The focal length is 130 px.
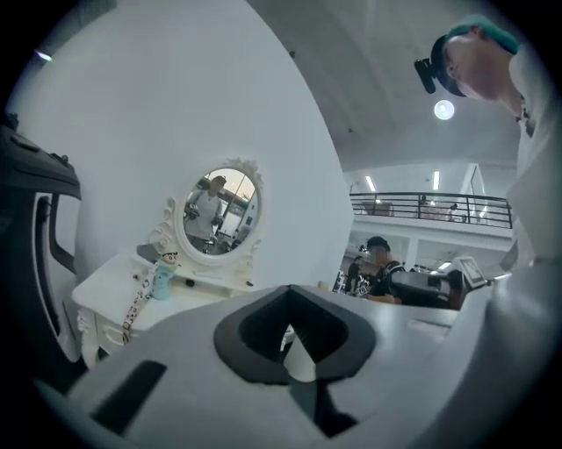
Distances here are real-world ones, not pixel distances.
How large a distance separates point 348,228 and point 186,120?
2145mm

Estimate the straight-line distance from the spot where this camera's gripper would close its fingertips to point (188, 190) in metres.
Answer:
0.775

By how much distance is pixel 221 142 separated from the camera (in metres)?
0.696

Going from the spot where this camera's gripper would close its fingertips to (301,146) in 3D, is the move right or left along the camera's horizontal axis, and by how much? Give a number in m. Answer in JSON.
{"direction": "right", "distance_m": 0.154}

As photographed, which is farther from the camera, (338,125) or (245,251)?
(338,125)

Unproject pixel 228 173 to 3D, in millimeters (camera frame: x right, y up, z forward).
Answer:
(-342, 311, 763)

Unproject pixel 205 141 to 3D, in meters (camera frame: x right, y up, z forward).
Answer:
(-0.453, 0.476, 0.638)

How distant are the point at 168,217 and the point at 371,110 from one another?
5472 mm

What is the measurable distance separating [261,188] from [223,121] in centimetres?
51.3

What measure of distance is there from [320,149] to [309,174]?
0.379 m

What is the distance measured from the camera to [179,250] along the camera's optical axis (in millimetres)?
610

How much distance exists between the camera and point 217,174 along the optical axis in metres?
0.722

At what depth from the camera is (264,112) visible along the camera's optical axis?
83.3 cm

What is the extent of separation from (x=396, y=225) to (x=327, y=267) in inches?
106.95

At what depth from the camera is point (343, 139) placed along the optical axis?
4.210m

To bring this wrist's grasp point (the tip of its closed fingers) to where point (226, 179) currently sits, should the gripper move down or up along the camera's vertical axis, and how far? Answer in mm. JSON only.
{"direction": "up", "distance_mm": 325}

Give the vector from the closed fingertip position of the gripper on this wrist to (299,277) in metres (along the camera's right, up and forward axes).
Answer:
(0.150, -0.482, 1.129)

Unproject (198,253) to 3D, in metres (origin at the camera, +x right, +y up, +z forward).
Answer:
(-0.492, -0.178, 0.676)

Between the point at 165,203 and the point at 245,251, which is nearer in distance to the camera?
the point at 165,203

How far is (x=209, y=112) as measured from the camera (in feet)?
1.998

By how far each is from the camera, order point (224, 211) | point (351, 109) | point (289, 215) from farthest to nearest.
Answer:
1. point (351, 109)
2. point (289, 215)
3. point (224, 211)

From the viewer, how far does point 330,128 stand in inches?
160.98

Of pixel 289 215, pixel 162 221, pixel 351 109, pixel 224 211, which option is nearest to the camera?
pixel 162 221

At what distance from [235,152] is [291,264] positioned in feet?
3.215

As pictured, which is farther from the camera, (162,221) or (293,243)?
(293,243)

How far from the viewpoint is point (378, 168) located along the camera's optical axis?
4.377 metres

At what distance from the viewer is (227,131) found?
704 mm
